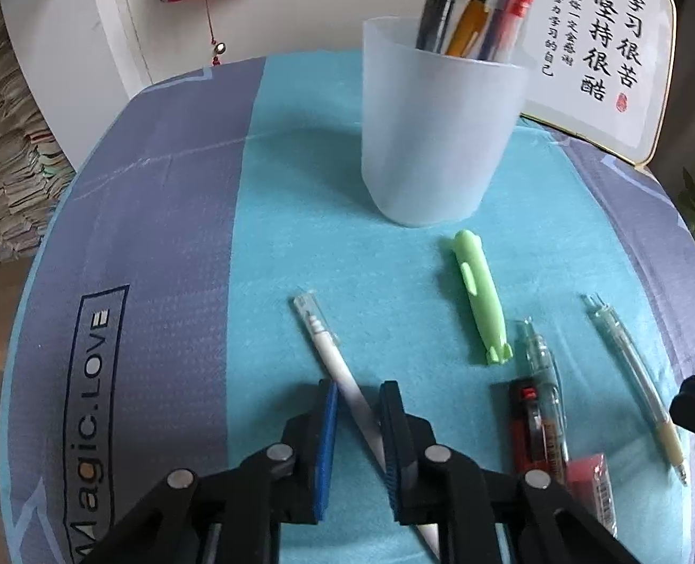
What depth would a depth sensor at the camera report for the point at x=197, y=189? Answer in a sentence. As far as I can tell, the point at x=197, y=189 is 18.6 centimetres from the camera.
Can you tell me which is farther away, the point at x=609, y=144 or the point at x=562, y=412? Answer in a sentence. Between the point at x=609, y=144 and the point at x=562, y=412, the more distant from the lens is the point at x=609, y=144.
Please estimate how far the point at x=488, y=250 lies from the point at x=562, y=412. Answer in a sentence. The point at x=488, y=250 and the point at x=562, y=412 are 9.1 centimetres apart.
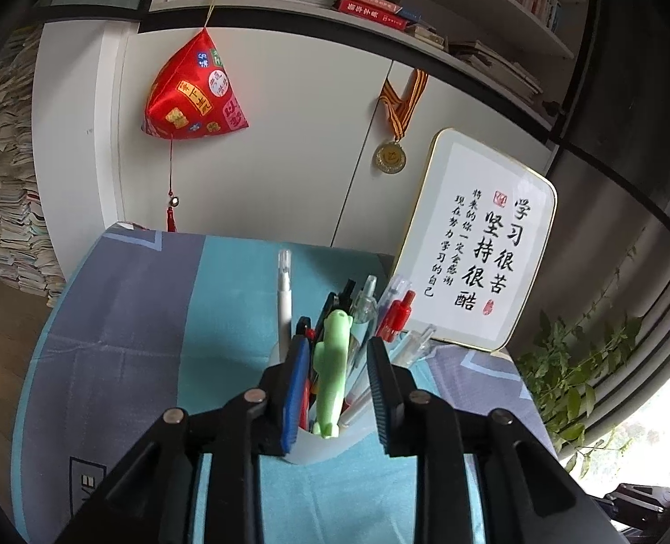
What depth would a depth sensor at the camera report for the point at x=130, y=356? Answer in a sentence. As far as I can tell, the point at x=130, y=356 is 18.9 centimetres from the camera.
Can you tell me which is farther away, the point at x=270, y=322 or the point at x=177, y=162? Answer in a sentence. Between the point at x=270, y=322 and the point at x=177, y=162, the more distant from the lens is the point at x=177, y=162.
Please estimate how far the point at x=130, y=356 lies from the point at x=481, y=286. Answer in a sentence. The point at x=130, y=356 and the point at x=481, y=286 are 38.1 centimetres apart.
